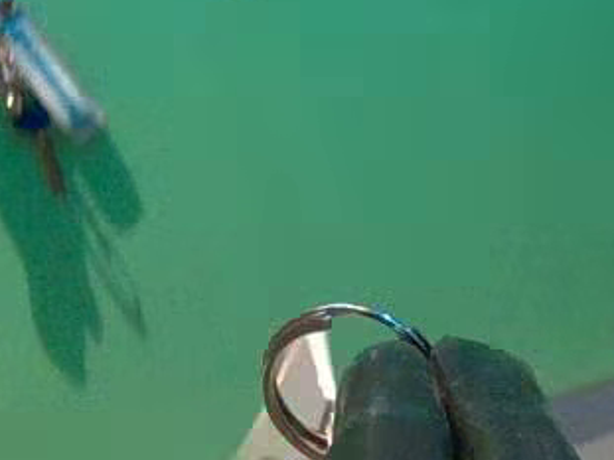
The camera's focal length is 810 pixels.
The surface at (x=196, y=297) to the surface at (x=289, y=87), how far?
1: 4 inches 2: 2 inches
1
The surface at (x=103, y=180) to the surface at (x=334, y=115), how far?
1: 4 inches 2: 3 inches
1
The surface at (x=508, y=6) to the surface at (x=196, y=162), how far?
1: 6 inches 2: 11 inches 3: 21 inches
1
